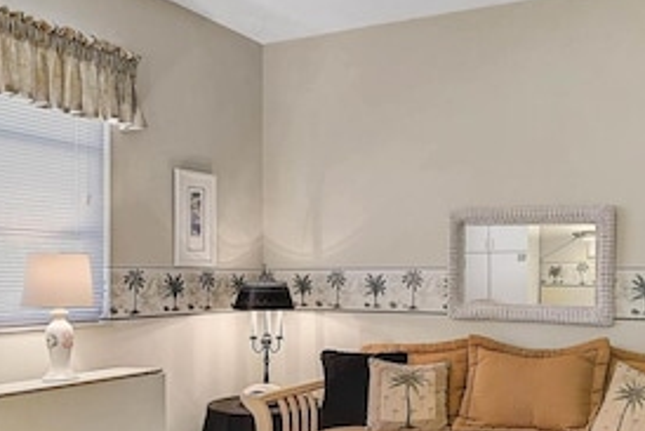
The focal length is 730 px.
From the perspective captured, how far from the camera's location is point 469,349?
373cm

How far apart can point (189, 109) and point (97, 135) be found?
64 cm

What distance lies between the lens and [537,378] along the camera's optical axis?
337cm

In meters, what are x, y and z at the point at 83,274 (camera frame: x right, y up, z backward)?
(-0.97, -0.26, -3.23)

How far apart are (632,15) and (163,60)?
2.46m

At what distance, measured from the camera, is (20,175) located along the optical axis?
347cm

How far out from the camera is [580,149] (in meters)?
3.71

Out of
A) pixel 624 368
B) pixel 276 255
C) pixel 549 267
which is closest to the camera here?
pixel 624 368

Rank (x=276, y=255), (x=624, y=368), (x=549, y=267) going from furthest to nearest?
(x=276, y=255)
(x=549, y=267)
(x=624, y=368)

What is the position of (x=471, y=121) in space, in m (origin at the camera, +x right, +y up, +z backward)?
(0.85, 0.52, -4.08)

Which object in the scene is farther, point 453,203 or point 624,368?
point 453,203

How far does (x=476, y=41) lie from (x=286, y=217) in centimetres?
160

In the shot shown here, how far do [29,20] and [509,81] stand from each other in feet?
7.59

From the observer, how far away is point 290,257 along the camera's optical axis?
184 inches

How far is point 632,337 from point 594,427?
2.06 ft

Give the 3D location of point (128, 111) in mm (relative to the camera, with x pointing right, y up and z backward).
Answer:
(-917, 489, -3828)

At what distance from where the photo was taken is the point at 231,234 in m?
4.54

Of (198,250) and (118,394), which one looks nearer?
(118,394)

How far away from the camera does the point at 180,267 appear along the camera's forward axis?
4.18 m

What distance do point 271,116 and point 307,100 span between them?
0.89 feet

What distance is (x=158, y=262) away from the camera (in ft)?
13.3

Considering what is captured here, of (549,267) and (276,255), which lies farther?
(276,255)

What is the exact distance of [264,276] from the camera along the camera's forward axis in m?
4.76
